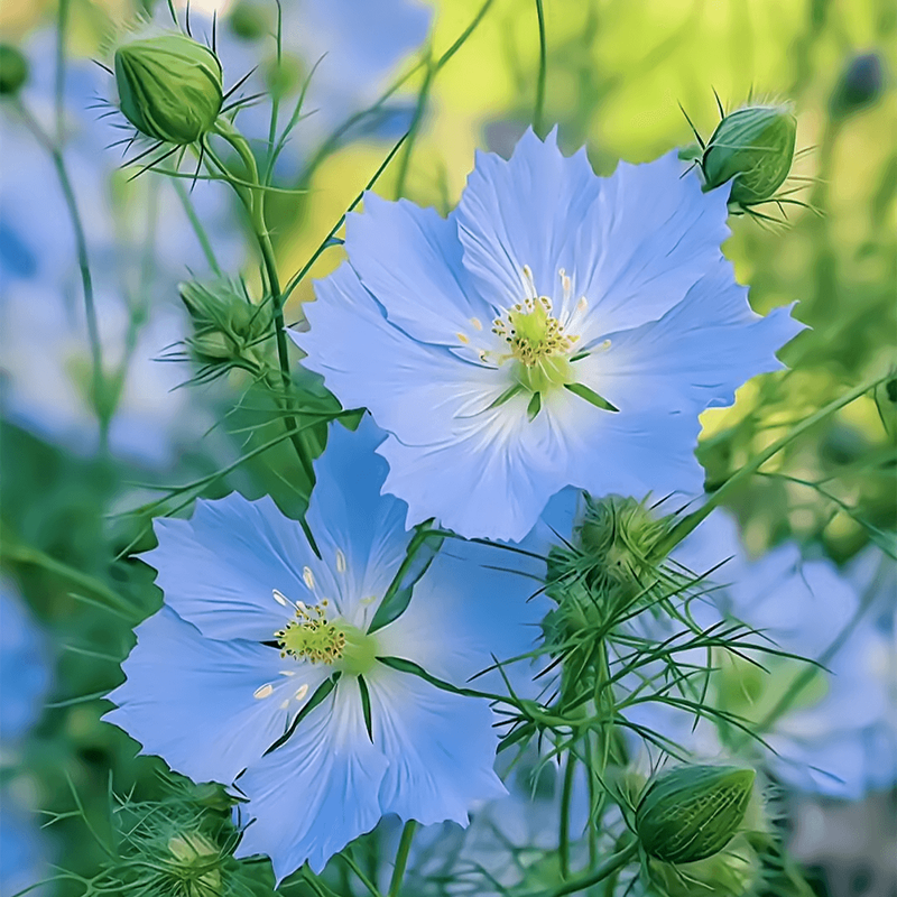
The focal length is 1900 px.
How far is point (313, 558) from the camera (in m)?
0.172
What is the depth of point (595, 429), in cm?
16.2
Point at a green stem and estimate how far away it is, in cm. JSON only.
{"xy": [274, 290], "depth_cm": 16.6}
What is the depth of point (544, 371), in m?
0.174
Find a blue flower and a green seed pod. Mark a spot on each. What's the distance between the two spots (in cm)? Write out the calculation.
Blue flower: at (537, 333), depth ≈ 17.3 cm
Green seed pod: at (693, 812), depth ≈ 16.1 cm
Offset across the image ≈ 4.3 cm
Depth offset = 17.3 − 16.1 = 1.2 cm
Distance = √(offset across the image² + depth offset²) = √(4.3² + 1.2²) = 4.5 cm
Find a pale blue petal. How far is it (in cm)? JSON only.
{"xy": [692, 350], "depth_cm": 16.4}
